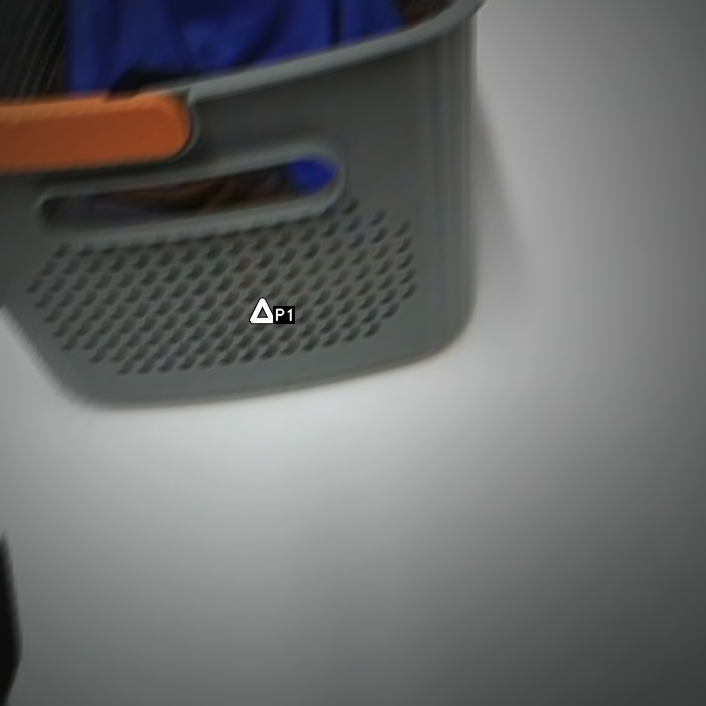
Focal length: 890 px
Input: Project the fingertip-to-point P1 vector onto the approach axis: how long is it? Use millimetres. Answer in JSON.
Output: {"answer_mm": 288}
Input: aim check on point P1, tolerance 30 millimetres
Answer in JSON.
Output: {"answer": false}
